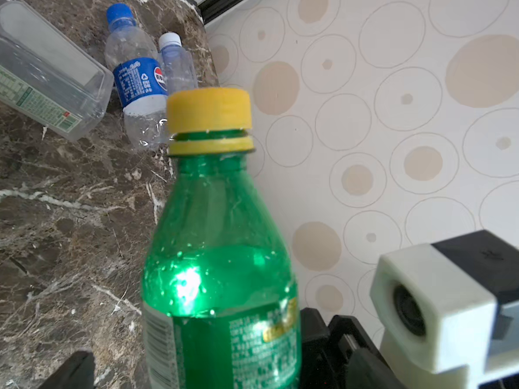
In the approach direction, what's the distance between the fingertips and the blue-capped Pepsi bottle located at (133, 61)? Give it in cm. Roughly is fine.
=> 30 cm.
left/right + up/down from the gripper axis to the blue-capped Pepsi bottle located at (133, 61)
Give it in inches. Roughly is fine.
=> 4 in left, 3 in up.
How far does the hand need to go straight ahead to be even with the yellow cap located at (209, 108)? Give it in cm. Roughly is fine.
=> 3 cm.
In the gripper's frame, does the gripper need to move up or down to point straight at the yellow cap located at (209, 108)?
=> Up.
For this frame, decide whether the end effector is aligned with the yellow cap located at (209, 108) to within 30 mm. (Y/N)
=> N.
